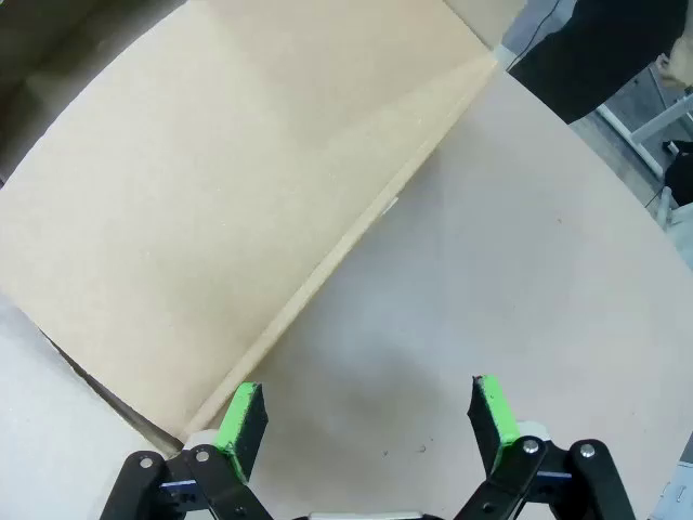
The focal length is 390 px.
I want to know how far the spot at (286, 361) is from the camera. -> It's about 24 cm away.
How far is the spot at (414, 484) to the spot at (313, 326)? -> 12 cm
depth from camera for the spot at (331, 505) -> I'd estimate 23 cm.
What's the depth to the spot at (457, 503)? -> Depth: 23 cm.
